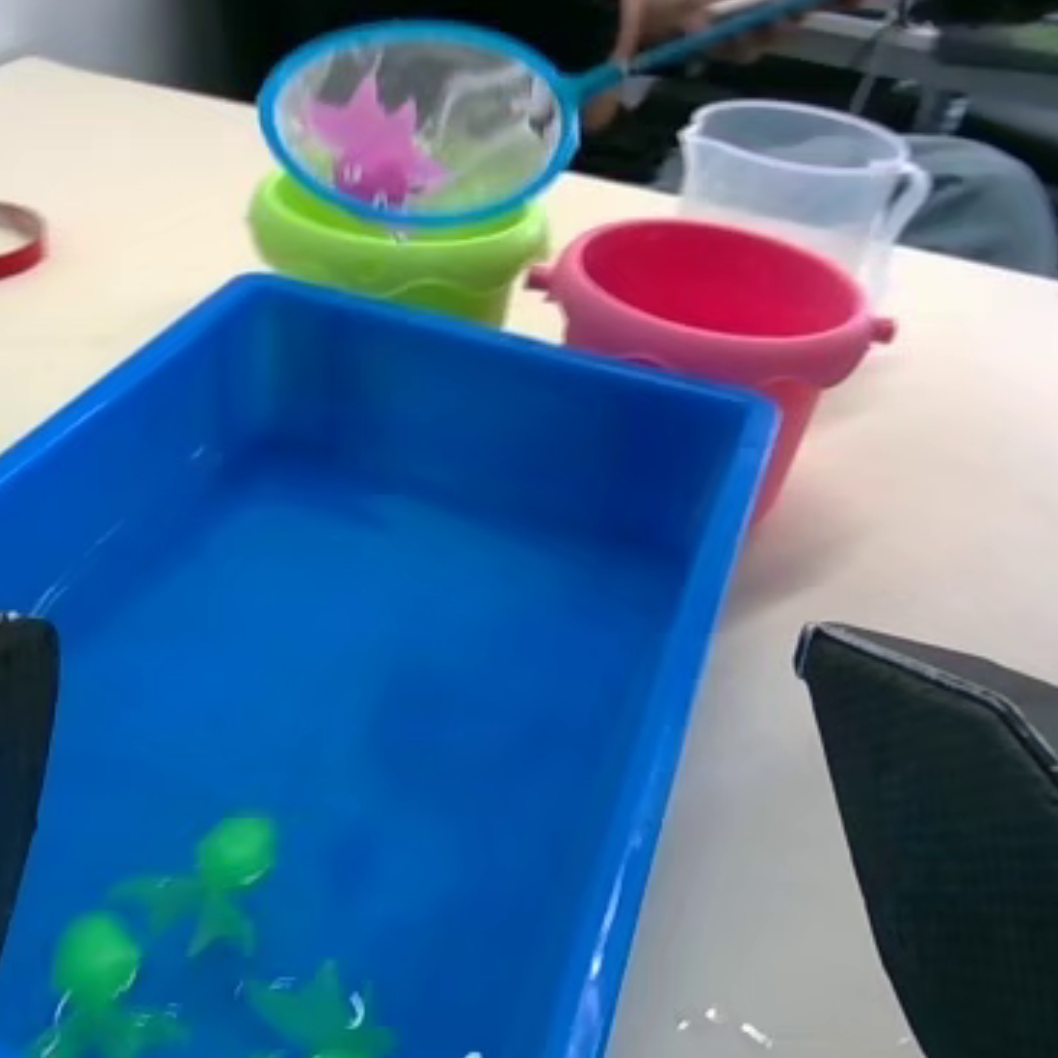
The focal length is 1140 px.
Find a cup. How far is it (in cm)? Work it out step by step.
Position in the image: (854, 212)
Edge pixels: (690, 127), (902, 225)
Size in pixels = sqrt((902 - 690)^2 + (225 - 127)^2) = 234 px
Physical size: about 11.4 cm
Distance = focal length * physical size / size in pixels = 1140 * 11.4 / 234 = 55.5 cm
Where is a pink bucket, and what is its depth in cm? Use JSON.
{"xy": [727, 304], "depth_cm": 46.5}
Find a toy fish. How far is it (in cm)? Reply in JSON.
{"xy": [238, 848], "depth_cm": 27.6}
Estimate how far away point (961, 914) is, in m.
0.07
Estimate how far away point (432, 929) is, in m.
0.27
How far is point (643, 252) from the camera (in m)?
0.46
